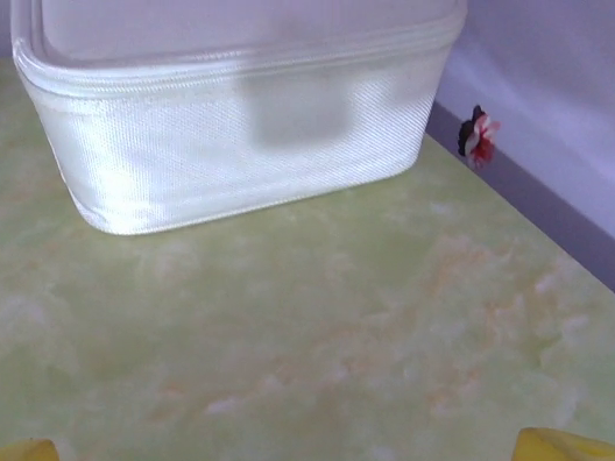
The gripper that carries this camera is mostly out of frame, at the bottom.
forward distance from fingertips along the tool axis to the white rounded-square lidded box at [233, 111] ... 15 centimetres
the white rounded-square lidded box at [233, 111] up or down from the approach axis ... up
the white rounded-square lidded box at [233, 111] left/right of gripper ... left
